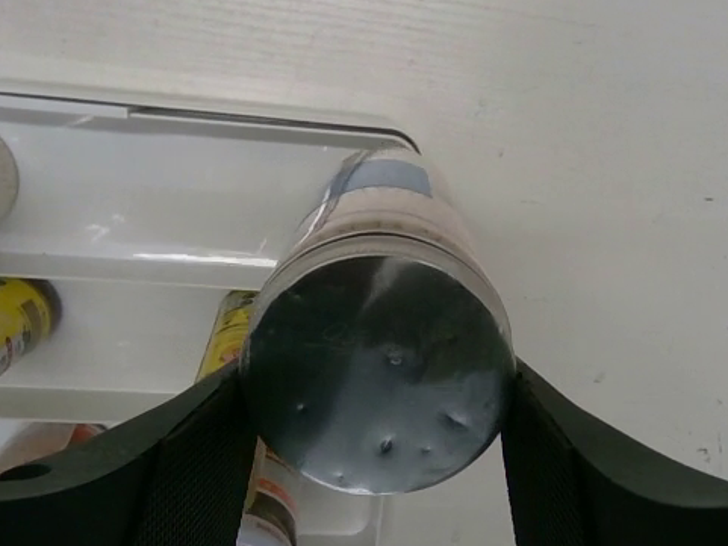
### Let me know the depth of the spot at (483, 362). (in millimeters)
Close to 121 millimeters.

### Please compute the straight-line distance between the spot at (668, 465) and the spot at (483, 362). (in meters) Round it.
Roughly 0.05 meters in a straight line.

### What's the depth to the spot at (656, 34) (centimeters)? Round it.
30 centimeters or so.

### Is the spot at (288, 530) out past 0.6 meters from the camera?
no

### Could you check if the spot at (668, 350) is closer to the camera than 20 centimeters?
no

